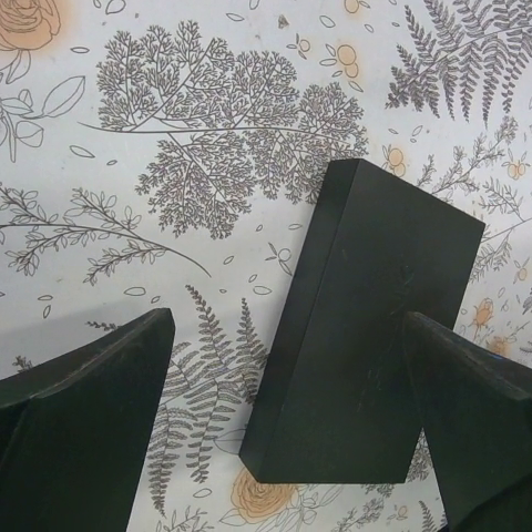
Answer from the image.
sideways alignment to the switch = Right 39 mm.
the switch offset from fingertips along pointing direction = 34 mm.
